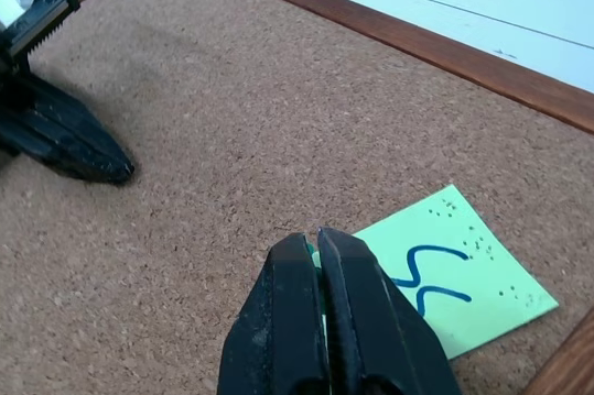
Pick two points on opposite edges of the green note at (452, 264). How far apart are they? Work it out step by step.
Actual size ≈ 5.1 cm
Endpoints: (409, 207), (504, 332)
Size in pixels = √((504 - 409)² + (332 - 207)²) = 157 px
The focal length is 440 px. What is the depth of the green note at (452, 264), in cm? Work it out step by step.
Depth = focal length · actual size / size in pixels = 440 · 5.1 / 157 = 14.3 cm
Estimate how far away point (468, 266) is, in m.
0.142
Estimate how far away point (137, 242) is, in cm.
17.8
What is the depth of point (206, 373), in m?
0.140
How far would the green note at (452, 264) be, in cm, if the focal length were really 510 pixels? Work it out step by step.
Depth = focal length · actual size / size in pixels = 510 · 5.1 / 157 = 16.6 cm
